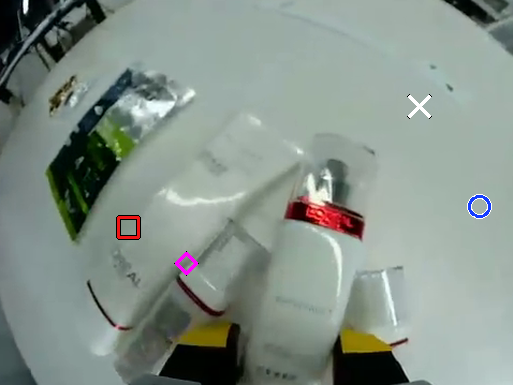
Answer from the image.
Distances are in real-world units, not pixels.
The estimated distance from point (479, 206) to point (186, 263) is 22 cm.
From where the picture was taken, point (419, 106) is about 16 cm away.
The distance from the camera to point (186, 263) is 11 cm.
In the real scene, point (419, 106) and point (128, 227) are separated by 26 cm, point to point.
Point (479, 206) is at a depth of 12 cm.
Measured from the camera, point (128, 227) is 14 cm away.
